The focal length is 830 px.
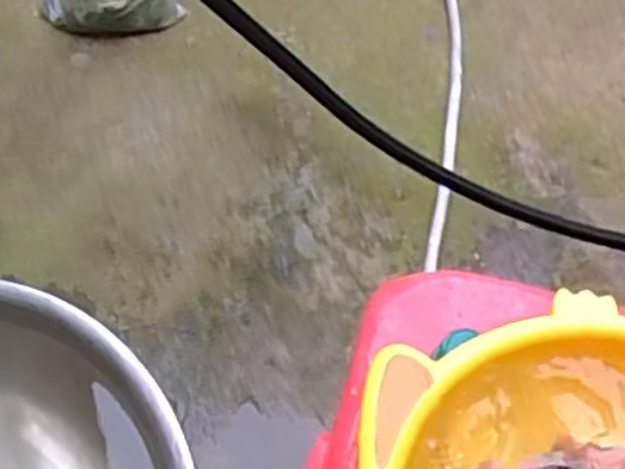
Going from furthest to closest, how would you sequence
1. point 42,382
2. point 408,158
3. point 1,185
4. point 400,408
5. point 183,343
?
point 1,185 > point 183,343 > point 42,382 > point 400,408 > point 408,158

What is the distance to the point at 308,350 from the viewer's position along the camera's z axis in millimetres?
1113

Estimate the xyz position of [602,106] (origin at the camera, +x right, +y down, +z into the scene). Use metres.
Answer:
(0.431, -0.192, 1.282)

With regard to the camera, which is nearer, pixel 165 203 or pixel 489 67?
pixel 165 203

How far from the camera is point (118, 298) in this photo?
1162 millimetres

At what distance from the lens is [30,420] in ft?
3.294

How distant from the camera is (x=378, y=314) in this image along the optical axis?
600 mm

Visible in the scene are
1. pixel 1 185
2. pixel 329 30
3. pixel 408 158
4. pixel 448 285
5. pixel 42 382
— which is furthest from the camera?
pixel 329 30

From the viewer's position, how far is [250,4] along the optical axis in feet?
6.006

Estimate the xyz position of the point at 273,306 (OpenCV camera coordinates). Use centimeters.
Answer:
(-5.6, 10.0, 117.5)

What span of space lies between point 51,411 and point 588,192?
827mm

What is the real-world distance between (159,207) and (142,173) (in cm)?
6.0

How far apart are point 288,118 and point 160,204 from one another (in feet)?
0.865

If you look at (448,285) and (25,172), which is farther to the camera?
(25,172)

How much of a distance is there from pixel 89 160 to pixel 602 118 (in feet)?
2.561

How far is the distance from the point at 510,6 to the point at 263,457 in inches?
34.26

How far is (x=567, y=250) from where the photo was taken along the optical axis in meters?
1.222

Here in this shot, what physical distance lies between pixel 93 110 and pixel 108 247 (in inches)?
9.86

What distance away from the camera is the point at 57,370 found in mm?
990

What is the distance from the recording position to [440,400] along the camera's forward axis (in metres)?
0.487

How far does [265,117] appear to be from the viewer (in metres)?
1.299

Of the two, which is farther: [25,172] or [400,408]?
[25,172]

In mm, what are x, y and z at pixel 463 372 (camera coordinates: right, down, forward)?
(85, 79, 493)
